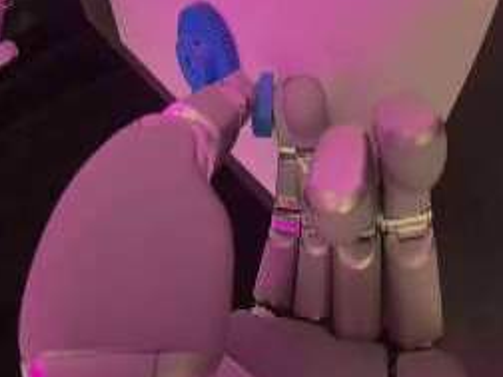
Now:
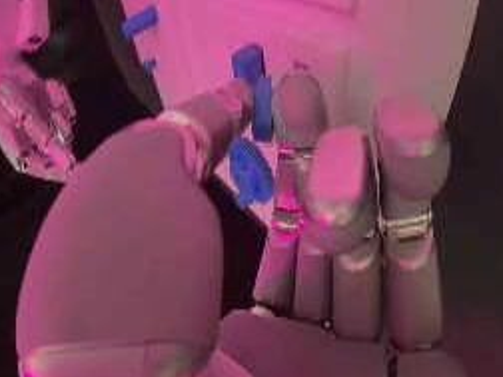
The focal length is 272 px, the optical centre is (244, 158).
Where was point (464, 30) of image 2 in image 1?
moved
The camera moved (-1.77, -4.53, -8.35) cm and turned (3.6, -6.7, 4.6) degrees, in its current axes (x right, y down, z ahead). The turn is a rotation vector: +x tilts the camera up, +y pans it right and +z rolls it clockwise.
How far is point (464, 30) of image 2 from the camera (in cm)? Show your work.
Same point in image 1: it moved, so can't triangulate
Estimated depth ≈ 8.2 cm
